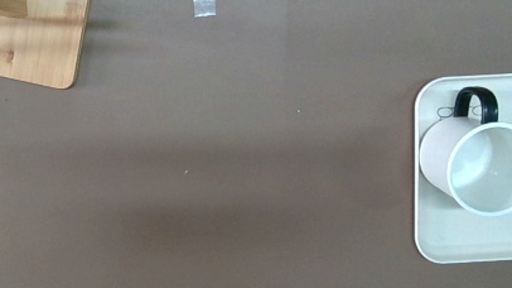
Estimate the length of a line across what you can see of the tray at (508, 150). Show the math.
Actual size ~ 21.8 cm
Edges: (507, 74), (511, 259)
Apparent size = sqrt((511 - 507)**2 + (259 - 74)**2) = 185 px
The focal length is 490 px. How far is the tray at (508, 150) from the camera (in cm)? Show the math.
Depth = focal length * actual size / apparent size = 490 * 21.8 / 185 = 57.7 cm
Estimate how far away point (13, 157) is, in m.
0.56
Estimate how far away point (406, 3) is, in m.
0.54
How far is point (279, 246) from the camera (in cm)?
57.5
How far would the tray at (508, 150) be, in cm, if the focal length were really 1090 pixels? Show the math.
Depth = focal length * actual size / apparent size = 1090 * 21.8 / 185 = 128.4 cm
